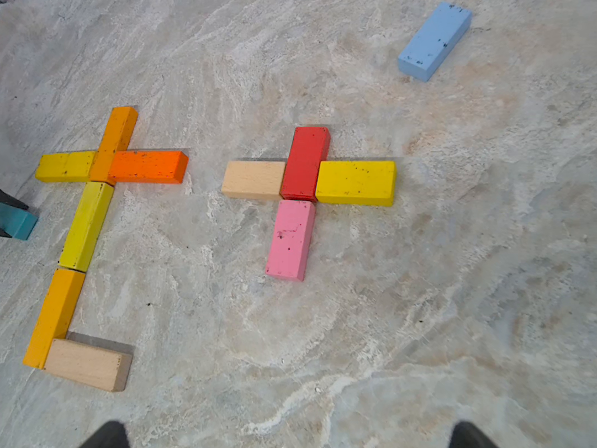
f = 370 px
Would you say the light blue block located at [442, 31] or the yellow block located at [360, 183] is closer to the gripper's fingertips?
the yellow block

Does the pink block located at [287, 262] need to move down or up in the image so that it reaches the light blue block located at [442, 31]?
up

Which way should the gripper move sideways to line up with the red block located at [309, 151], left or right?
right

